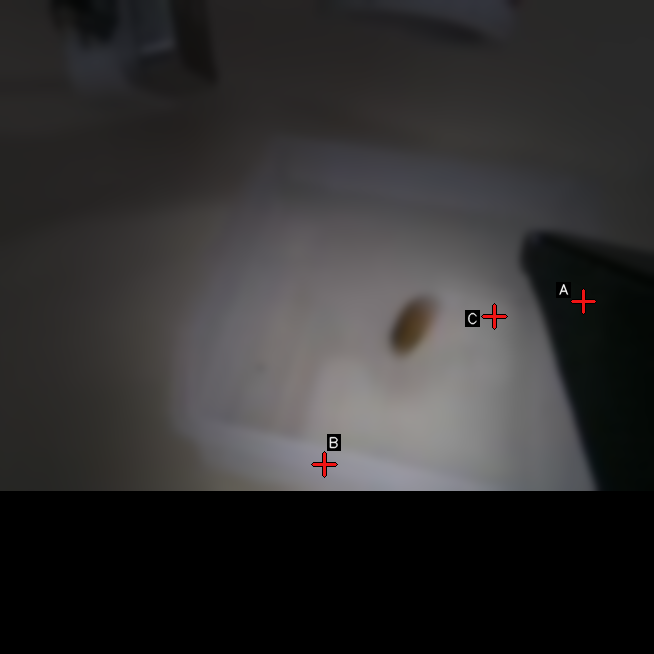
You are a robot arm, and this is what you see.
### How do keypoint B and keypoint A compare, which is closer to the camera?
Between keypoint B and keypoint A, the one closer to the camera is keypoint A.

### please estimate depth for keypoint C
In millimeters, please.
Keypoint C has a depth from the camera of 299 mm.

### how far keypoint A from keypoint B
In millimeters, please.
The distance separating keypoint A and keypoint B is roughly 153 mm.

